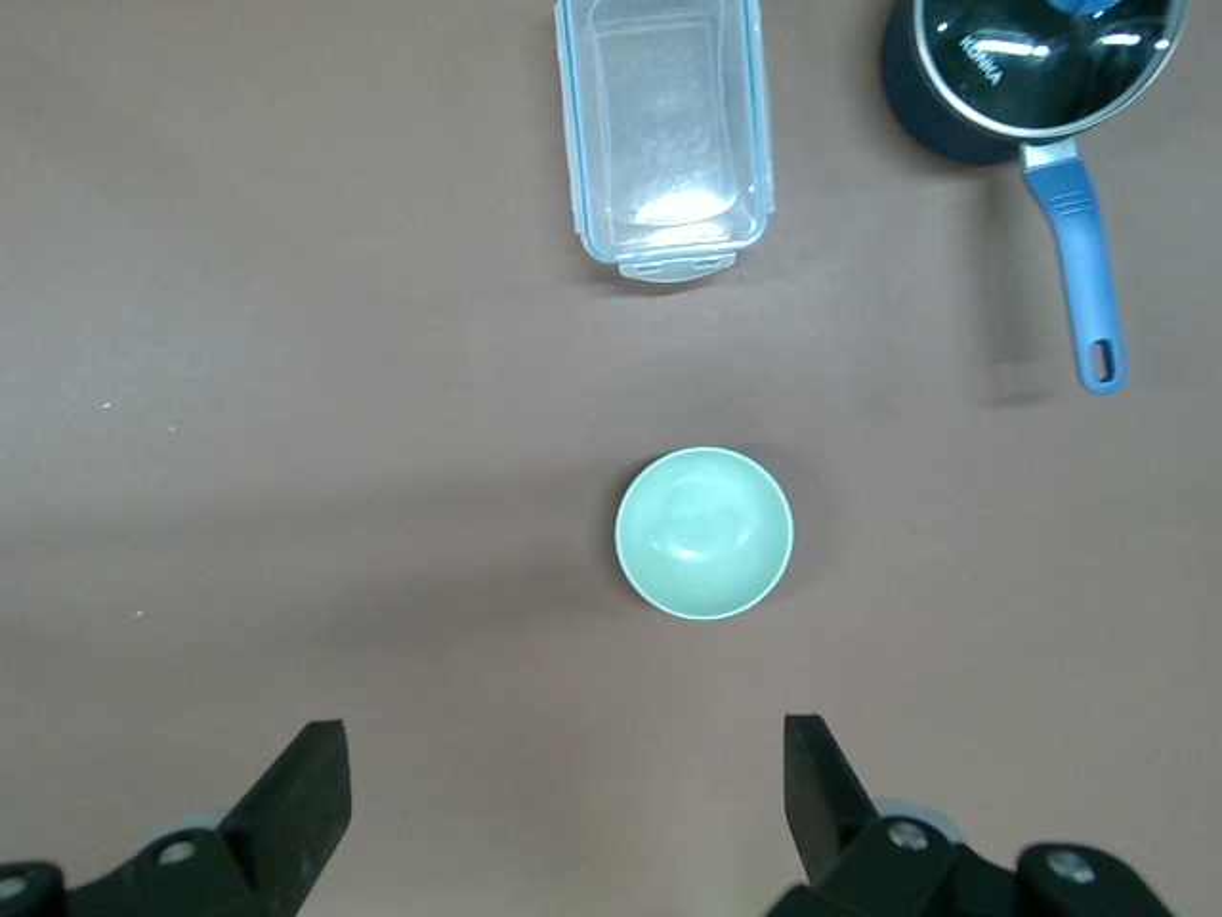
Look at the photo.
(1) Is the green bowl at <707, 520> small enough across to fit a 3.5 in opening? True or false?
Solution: false
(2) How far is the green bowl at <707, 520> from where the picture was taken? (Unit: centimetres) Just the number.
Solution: 60.5
